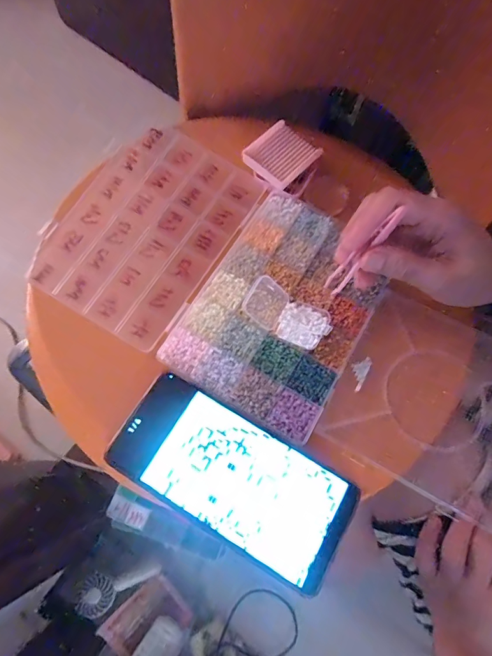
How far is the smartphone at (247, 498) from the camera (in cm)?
27.0
